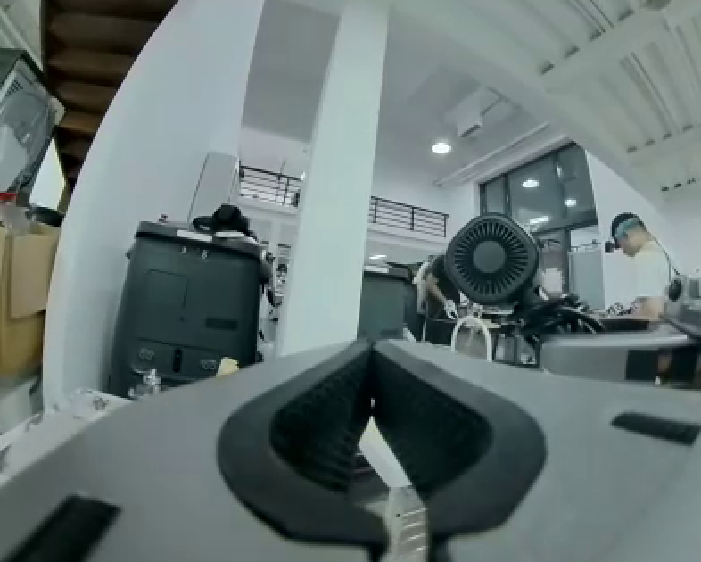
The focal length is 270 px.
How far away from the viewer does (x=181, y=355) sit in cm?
92.3

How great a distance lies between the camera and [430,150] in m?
5.92

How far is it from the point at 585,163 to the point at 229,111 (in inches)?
249.87

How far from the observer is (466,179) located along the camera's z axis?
6.26m

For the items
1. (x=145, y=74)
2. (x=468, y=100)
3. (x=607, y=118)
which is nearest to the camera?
(x=145, y=74)

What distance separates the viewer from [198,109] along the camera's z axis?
4.901 ft

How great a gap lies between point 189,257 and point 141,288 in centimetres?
21.7

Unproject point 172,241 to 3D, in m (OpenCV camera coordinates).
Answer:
(-0.667, -0.118, 0.909)

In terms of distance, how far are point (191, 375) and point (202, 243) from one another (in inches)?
19.14

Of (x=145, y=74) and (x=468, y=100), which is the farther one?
(x=468, y=100)

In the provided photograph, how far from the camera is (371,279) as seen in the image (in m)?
1.27

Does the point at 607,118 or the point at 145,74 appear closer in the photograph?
the point at 145,74

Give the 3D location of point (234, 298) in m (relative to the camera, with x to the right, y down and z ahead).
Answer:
(-0.440, 0.079, 1.010)

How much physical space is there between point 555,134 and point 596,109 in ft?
11.92

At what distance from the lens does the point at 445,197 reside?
686.0 centimetres

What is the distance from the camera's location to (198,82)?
1314mm

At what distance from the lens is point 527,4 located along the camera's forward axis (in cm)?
84.8

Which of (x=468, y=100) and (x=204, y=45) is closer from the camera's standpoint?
(x=204, y=45)

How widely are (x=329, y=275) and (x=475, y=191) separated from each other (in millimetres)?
7252

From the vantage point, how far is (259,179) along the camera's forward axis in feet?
19.86

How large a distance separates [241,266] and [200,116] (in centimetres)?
140.0

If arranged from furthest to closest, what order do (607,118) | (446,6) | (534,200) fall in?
(534,200) → (607,118) → (446,6)

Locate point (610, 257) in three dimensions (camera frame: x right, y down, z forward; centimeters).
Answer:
(448.1, -13.5, 351.0)
